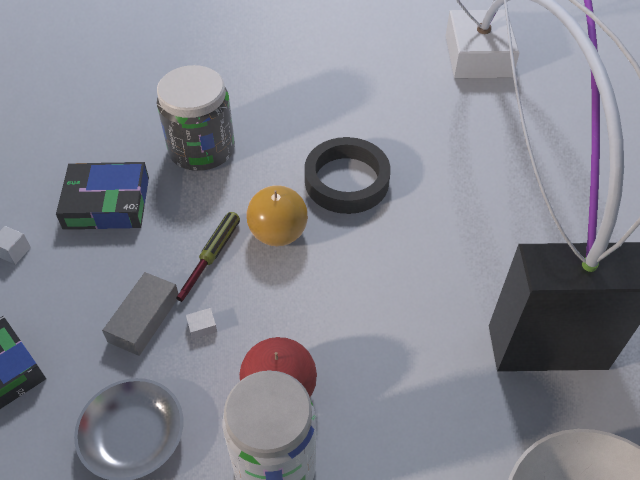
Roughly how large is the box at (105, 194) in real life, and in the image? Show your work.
Physical size ~ 9.4 cm
Endpoints: (60, 196), (145, 194)
Apparent size = sqrt((145 - 60)**2 + (196 - 194)**2) = 85 px
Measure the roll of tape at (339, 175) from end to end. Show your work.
Physical size ~ 9.8 cm
Endpoints: (305, 175), (389, 175)
Apparent size = 389 - 305 = 84 px
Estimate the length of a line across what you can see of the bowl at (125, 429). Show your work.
Physical size ~ 9.8 cm
Endpoints: (75, 429), (182, 429)
Apparent size = 182 - 75 = 107 px
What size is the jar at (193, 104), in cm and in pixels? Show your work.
Physical size ~ 12.1 cm
Endpoints: (187, 66), (204, 169)
Apparent size = sqrt((204 - 187)**2 + (169 - 66)**2) = 104 px
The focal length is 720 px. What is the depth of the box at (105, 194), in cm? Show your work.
Depth = focal length * physical size / apparent size = 720 * 9.4 / 85 = 79.6 cm
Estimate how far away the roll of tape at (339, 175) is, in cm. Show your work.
Depth = focal length * physical size / apparent size = 720 * 9.8 / 84 = 84.0 cm
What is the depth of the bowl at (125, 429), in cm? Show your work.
Depth = focal length * physical size / apparent size = 720 * 9.8 / 107 = 65.9 cm
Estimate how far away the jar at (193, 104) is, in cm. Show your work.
Depth = focal length * physical size / apparent size = 720 * 12.1 / 104 = 83.8 cm
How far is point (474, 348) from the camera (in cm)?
73.4
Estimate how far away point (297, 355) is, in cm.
65.9
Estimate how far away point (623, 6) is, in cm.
108.8
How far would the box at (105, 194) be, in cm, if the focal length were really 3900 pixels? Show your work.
Depth = focal length * physical size / apparent size = 3900 * 9.4 / 85 = 431.3 cm
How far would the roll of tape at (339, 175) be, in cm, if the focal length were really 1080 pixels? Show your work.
Depth = focal length * physical size / apparent size = 1080 * 9.8 / 84 = 126.0 cm
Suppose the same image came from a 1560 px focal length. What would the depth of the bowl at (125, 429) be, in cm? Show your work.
Depth = focal length * physical size / apparent size = 1560 * 9.8 / 107 = 142.9 cm
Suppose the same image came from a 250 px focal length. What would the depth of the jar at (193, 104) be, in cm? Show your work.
Depth = focal length * physical size / apparent size = 250 * 12.1 / 104 = 29.1 cm
